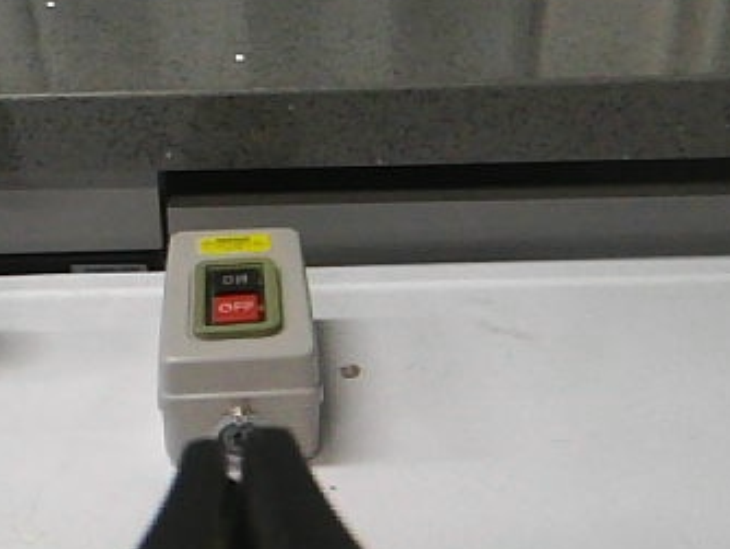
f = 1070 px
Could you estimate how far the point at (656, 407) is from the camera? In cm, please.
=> It's roughly 44.5 cm from the lens.
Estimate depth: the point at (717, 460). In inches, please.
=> Roughly 16.5 in from the viewpoint.
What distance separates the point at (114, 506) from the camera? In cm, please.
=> That's 38.0 cm.
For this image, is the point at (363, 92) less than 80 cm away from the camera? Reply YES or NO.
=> YES.
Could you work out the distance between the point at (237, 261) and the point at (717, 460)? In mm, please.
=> Roughly 193 mm in a straight line.
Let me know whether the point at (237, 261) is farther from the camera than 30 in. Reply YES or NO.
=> NO.
